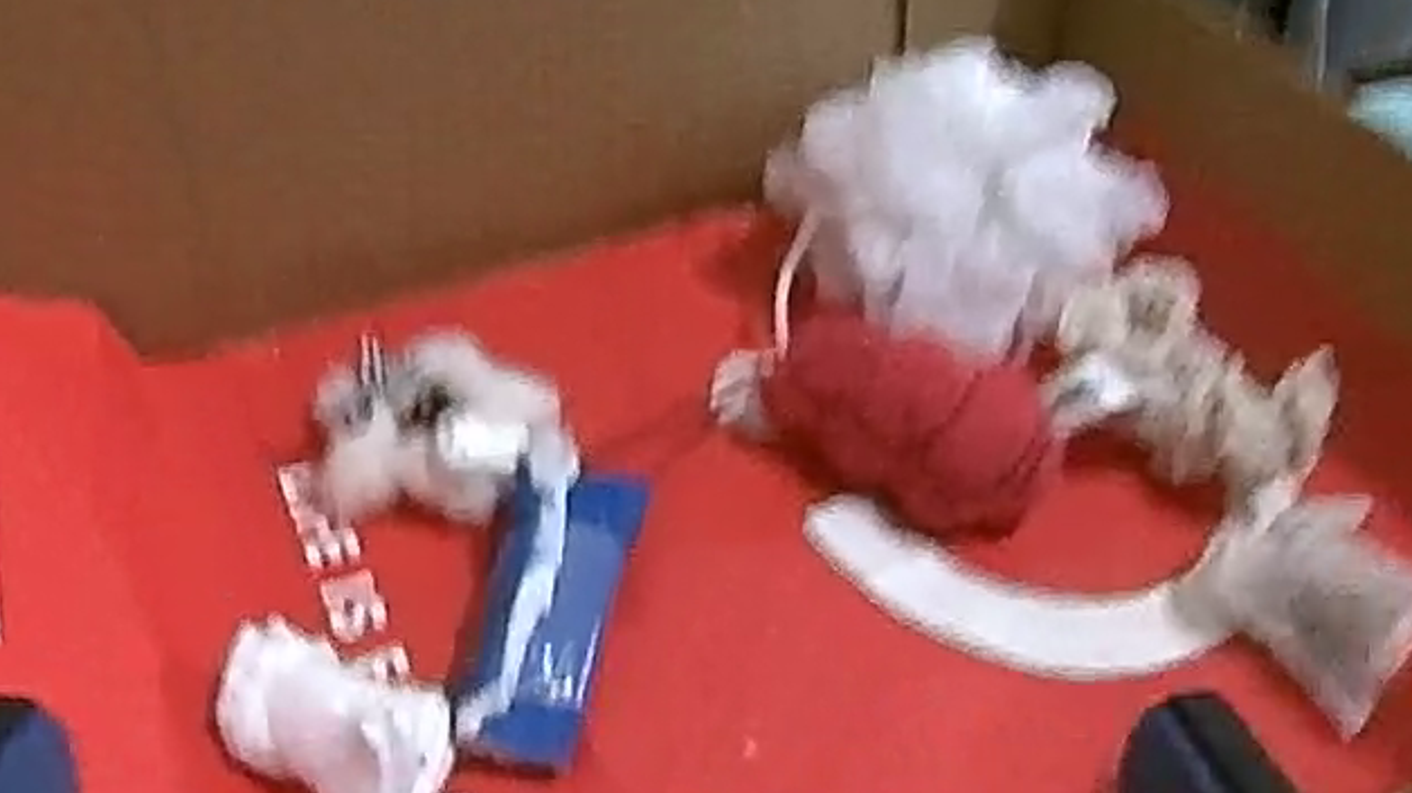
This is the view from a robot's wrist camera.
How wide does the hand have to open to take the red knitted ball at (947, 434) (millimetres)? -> Probably around 41 mm.
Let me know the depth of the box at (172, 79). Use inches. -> I'd say 12.7 in.
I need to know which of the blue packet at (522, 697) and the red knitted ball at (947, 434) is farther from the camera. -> The red knitted ball lies farther out.
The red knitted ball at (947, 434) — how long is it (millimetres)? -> That's around 70 mm.
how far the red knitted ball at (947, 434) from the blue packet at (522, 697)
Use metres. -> approx 0.115 m
